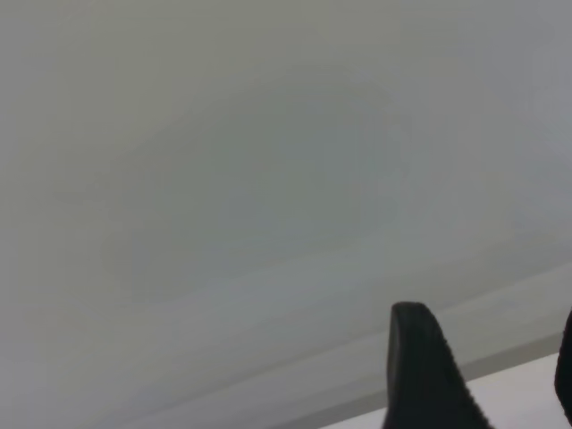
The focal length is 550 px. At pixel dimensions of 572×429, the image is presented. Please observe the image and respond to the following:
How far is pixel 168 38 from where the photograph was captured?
32.9 cm

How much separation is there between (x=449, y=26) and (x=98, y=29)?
8.48 inches

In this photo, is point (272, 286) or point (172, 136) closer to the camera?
point (172, 136)

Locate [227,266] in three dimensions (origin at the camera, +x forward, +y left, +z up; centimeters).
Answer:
(45.0, 5.3, -3.7)

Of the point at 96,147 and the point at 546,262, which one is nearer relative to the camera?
the point at 96,147

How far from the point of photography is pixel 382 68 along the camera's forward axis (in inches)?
14.24

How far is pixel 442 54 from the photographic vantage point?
363mm

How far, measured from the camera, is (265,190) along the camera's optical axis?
0.407m

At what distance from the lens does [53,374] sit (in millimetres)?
499

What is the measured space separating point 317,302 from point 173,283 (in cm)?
13.0

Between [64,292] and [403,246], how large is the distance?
0.280 meters

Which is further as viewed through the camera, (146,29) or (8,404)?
(8,404)

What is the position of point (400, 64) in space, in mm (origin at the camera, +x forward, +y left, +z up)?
(363, -72, 103)

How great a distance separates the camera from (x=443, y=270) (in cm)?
49.5

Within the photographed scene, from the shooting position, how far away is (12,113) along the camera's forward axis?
0.344 m

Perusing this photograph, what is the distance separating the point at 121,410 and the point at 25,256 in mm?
213

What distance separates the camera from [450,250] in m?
0.480

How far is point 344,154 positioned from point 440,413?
32.5cm

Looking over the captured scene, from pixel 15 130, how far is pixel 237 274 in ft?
0.645

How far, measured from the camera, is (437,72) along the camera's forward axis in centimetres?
37.1

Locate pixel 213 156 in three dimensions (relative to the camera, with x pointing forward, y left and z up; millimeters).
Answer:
(382, 55, 45)
